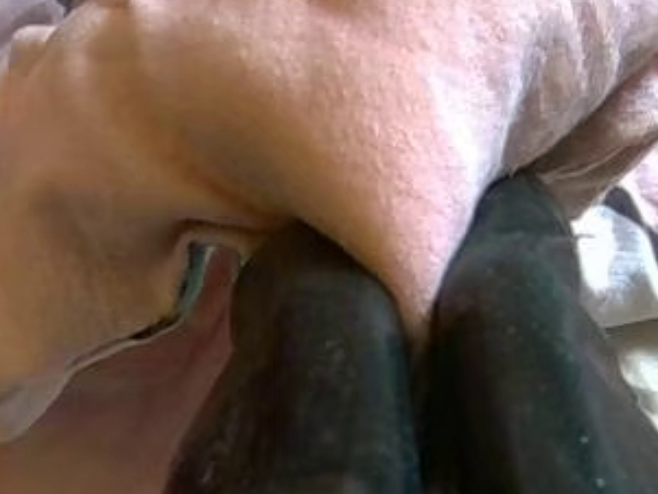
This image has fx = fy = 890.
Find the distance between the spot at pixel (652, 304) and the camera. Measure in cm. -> About 32.2 cm
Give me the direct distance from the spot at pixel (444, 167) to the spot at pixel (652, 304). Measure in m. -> About 0.278 m
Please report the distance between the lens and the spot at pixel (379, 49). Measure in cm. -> About 7.3 cm
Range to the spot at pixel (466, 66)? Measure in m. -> About 0.074 m
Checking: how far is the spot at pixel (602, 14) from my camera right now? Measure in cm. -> About 8.3 cm
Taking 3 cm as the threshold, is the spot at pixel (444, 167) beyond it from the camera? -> Yes
